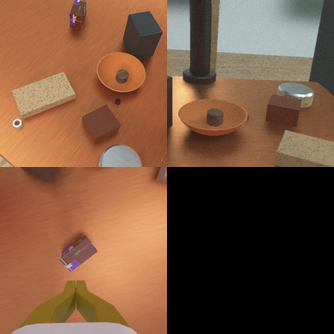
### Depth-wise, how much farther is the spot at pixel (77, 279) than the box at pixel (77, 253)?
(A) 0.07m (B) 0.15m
(A) 0.07m

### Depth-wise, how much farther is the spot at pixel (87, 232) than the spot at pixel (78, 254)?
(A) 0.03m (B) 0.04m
(B) 0.04m

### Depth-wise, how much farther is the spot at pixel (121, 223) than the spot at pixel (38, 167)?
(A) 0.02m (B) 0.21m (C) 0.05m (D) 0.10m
(D) 0.10m

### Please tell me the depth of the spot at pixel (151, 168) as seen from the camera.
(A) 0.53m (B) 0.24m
(B) 0.24m

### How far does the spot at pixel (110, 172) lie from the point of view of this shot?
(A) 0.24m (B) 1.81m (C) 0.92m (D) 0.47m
(A) 0.24m

